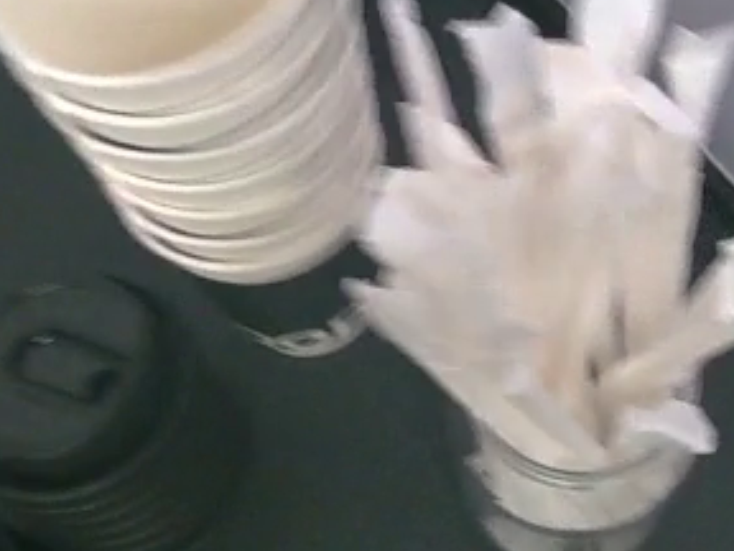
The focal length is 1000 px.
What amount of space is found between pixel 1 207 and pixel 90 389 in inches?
6.81

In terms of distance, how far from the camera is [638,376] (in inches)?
8.71

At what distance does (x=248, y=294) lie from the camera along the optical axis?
0.344 m

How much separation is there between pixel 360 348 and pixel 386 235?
23.6 cm

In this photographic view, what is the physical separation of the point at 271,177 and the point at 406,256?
103mm

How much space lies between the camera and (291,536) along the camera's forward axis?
0.382 metres

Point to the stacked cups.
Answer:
(189, 47)

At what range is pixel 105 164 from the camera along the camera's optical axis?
27.2cm

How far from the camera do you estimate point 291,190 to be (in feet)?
0.931

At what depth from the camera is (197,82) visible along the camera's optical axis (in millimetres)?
228

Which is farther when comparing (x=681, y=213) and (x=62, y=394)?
(x=62, y=394)

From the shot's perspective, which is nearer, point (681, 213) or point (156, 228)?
point (681, 213)

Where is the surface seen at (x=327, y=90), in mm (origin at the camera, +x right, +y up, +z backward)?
(-10, 47, -261)

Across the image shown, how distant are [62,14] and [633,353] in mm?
165

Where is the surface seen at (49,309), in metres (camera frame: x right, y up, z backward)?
(-0.109, -0.012, -0.343)

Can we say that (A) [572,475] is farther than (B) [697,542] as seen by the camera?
No

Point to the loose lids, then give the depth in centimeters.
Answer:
[87, 417], 31.7 centimeters

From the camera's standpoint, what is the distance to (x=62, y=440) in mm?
315

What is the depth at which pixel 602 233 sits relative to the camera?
0.619 ft
